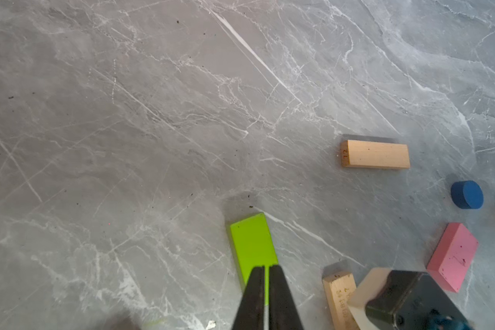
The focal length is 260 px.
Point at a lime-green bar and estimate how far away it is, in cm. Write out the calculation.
Position in the image: (253, 247)
Opposite edges: (235, 254), (272, 244)
Size in pixels = sqrt((272 - 235)^2 + (254 - 244)^2) = 38 px
Actual size: about 3.0 cm
Distance = focal length * actual size / size in pixels = 260 * 3.0 / 38 = 20.5 cm
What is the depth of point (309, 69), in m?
0.29
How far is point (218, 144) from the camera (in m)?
0.24
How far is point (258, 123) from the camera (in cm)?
26.0
